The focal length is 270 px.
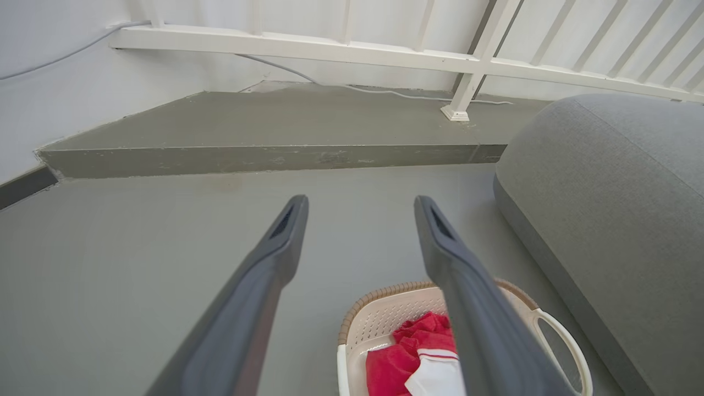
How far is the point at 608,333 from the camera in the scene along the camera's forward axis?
0.390 meters

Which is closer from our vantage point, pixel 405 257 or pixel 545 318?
pixel 545 318

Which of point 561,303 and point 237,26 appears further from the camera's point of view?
point 237,26

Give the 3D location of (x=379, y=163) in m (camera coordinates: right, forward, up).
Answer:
(0.076, 0.705, 0.070)

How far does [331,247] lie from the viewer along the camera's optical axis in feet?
1.724

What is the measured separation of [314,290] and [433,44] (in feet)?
2.744

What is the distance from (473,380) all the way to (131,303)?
0.515 meters

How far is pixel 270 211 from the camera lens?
56.0 cm

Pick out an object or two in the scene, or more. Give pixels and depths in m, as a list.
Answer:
- white railing (467, 66): 0.707 m
- raised concrete step (248, 137): 0.597 m
- basket (385, 319): 0.377 m

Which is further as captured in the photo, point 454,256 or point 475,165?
point 475,165

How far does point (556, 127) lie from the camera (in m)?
0.472

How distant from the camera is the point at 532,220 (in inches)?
20.15

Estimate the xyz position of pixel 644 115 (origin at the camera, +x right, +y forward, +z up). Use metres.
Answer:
(0.479, 0.407, 0.120)

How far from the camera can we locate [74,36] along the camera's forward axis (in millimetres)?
423

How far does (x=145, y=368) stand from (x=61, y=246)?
0.277 meters

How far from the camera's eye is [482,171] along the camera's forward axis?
781 millimetres

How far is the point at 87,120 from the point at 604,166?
3.063 feet

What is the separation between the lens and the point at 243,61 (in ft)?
2.403
